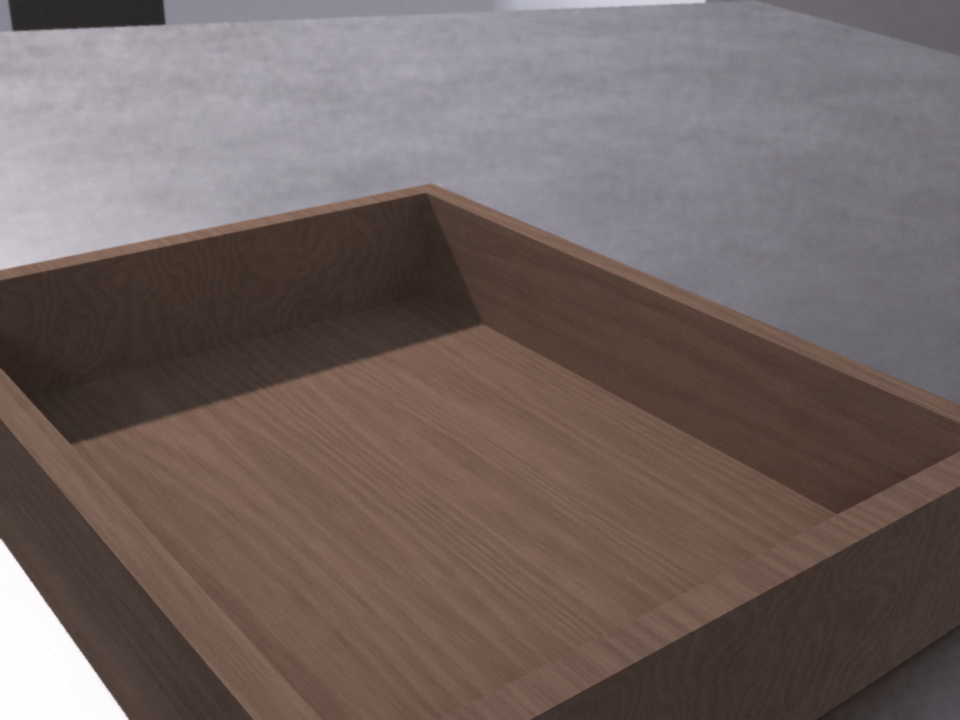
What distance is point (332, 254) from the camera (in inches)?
13.10

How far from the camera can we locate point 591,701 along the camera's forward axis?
0.510ft

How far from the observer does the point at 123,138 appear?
525mm

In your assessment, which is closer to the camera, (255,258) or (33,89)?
(255,258)

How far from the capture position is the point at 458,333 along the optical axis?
333 mm

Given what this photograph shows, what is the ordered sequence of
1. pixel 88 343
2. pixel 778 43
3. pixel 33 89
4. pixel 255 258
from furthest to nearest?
pixel 778 43 > pixel 33 89 > pixel 255 258 > pixel 88 343

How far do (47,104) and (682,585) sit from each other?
1.519 feet

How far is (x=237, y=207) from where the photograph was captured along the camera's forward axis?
1.447 feet

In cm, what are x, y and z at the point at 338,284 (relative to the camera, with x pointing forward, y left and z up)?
(33.8, 4.0, 2.2)

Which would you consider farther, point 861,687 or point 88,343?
point 88,343

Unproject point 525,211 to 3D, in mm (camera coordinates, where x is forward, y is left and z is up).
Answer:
(444, -17, 56)

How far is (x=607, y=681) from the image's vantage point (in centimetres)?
15.6

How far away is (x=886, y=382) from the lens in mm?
238

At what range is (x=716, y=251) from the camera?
0.41 metres

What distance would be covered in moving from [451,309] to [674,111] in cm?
28.8

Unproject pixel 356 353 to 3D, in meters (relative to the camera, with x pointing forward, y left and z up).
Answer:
(0.320, 0.033, 0.002)

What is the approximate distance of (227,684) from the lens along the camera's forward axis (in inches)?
6.03

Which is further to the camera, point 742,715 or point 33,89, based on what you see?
point 33,89

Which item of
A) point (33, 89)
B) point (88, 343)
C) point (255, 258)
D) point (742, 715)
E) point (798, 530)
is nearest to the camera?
point (742, 715)

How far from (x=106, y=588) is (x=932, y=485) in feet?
0.45

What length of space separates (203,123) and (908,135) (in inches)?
13.06

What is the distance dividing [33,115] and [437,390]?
34.9cm

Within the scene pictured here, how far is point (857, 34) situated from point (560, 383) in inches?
23.57
